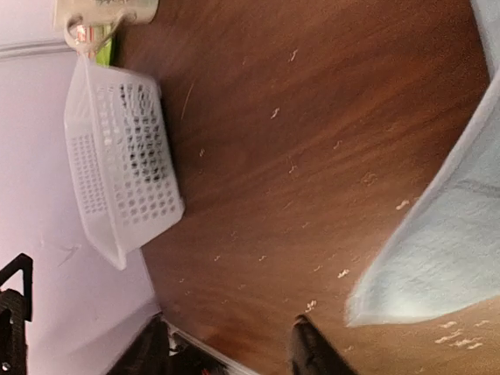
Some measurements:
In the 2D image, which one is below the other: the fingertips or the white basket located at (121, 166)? the fingertips
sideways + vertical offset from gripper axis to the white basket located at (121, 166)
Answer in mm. 117 millimeters to the left and 35 millimeters down
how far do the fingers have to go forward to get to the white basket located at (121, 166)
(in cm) 22.9 centimeters
